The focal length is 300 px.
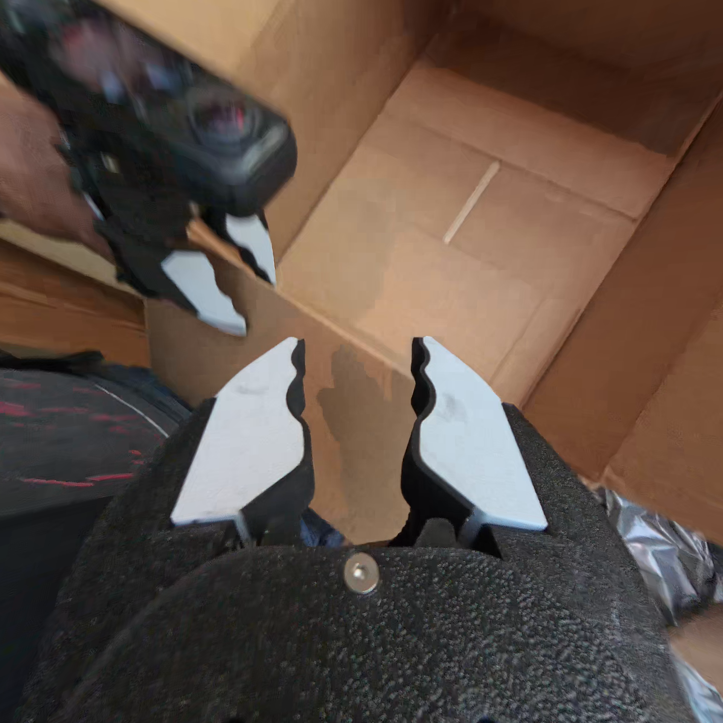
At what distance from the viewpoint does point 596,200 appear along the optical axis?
0.411 metres

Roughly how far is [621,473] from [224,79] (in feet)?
0.925

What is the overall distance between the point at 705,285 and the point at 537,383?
0.191 metres

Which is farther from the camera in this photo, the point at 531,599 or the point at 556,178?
the point at 556,178

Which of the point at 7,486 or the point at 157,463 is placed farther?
the point at 7,486

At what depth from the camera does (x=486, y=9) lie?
47.3cm

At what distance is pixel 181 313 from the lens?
0.945 ft

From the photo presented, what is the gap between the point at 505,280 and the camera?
0.416m

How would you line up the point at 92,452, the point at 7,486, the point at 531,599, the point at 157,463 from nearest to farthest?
the point at 531,599, the point at 157,463, the point at 7,486, the point at 92,452

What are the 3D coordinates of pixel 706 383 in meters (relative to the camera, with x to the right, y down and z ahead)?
(0.195, 0.013, 0.171)

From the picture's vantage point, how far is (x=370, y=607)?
0.046 metres

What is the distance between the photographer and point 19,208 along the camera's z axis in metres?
0.166

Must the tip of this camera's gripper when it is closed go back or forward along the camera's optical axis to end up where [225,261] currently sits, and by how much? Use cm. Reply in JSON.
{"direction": "forward", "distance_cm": 9.3}

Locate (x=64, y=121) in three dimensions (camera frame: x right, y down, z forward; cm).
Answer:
(-11.9, -9.6, 12.1)

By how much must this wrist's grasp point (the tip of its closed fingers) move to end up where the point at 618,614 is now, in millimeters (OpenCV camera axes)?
(42, 50, -95)

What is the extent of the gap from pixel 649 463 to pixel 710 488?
33mm

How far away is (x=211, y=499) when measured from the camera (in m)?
0.064

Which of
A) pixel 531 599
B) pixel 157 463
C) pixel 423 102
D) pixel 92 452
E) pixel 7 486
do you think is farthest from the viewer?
pixel 423 102

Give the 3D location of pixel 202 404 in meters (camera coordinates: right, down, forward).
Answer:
(-0.046, 0.013, 0.088)

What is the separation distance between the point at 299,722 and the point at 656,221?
0.522 metres

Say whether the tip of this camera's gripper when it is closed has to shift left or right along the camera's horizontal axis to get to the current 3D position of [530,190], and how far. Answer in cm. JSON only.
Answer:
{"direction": "right", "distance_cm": 23.9}

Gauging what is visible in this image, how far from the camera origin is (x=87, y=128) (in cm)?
11.8

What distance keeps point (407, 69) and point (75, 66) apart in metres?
0.549

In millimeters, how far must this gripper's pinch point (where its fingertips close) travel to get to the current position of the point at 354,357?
79

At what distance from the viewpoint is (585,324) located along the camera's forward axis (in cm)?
36.6

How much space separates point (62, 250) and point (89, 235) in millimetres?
596

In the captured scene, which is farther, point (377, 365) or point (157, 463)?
point (377, 365)
